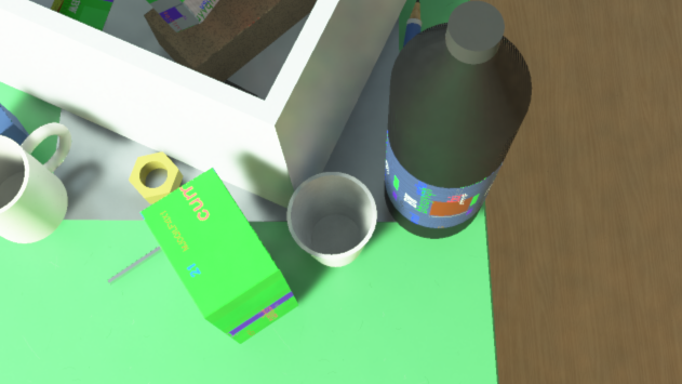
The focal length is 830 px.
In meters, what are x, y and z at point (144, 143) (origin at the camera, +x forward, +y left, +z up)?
(0.753, 0.177, 0.044)

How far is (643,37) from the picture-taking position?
174.1 cm

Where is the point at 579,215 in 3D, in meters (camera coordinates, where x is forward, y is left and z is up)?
(1.638, -0.471, -0.047)

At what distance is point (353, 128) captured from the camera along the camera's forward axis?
2.486 feet

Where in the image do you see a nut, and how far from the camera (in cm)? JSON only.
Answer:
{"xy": [147, 167], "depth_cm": 74.1}

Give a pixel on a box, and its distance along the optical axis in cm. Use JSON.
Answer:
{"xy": [219, 257], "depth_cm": 56.3}

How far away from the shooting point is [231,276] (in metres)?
0.559

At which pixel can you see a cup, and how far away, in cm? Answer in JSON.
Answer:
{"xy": [332, 217], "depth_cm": 73.1}

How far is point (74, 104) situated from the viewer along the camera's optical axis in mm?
732

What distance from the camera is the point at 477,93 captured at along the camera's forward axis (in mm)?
471

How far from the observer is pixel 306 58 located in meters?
0.538

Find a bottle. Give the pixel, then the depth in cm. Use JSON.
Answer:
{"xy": [452, 119], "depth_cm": 48.6}

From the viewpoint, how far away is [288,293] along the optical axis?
25.40 inches

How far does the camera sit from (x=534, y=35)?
1750 millimetres
